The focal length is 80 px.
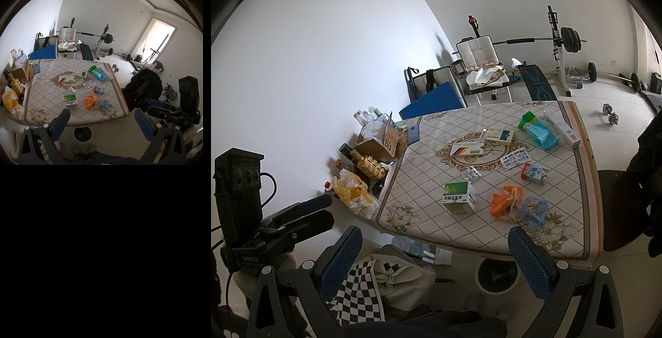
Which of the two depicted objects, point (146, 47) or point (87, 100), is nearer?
point (87, 100)

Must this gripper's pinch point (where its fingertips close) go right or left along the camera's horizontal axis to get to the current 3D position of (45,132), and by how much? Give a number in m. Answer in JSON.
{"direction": "left", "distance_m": 0.064}

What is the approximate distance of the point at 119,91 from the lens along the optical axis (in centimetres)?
76.6

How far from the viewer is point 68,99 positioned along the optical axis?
18.34 inches

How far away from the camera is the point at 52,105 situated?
468mm

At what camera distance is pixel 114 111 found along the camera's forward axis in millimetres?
618

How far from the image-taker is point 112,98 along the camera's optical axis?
692 mm

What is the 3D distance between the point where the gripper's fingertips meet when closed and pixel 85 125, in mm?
465

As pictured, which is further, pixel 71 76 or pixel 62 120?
pixel 71 76

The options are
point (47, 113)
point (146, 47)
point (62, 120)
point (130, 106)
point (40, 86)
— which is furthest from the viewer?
point (146, 47)

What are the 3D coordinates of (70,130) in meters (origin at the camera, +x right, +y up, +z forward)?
(-0.474, -0.666, 0.975)

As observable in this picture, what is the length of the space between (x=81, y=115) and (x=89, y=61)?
64.8cm

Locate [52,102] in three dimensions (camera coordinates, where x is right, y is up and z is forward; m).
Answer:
(-0.364, -0.116, 0.482)

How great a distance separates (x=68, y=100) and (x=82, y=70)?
411mm

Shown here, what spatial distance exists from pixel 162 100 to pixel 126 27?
2652 millimetres

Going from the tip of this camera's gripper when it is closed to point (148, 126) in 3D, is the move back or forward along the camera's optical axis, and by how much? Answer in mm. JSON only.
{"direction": "back", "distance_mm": 55}

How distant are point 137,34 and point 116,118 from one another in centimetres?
322.7

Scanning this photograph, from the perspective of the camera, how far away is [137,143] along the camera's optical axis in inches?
43.64

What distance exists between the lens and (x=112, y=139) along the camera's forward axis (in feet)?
3.517

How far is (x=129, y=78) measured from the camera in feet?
7.630

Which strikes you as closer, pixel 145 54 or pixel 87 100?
pixel 87 100

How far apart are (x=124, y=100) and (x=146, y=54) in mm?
3600

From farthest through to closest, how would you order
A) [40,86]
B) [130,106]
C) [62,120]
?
[130,106]
[40,86]
[62,120]

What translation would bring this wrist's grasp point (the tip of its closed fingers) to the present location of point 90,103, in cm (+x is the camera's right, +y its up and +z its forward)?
(-8.3, -8.8, 41.4)

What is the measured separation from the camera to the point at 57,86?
0.568 meters

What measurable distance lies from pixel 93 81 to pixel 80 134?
802 mm

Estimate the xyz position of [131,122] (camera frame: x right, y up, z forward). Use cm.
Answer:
(59.6, -73.3, 139.3)
